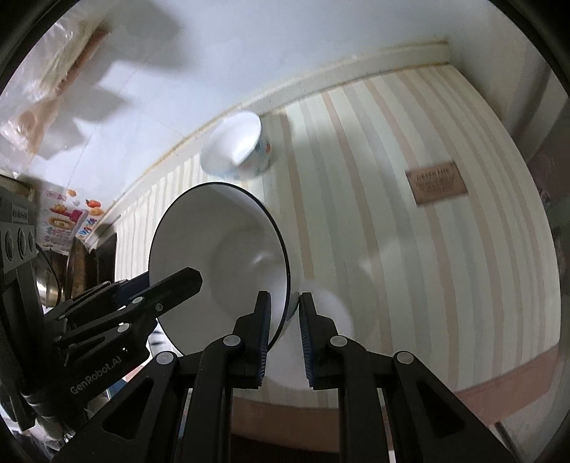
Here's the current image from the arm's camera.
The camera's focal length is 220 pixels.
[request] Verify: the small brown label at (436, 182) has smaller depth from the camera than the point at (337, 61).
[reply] Yes.
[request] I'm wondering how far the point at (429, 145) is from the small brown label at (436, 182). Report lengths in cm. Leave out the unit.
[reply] 5.4
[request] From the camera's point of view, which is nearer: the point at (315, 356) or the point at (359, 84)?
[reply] point at (315, 356)
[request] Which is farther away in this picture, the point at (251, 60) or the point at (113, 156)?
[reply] point at (113, 156)
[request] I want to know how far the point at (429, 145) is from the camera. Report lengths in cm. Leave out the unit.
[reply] 22.0
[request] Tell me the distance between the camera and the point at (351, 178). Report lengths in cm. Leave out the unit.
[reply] 26.3
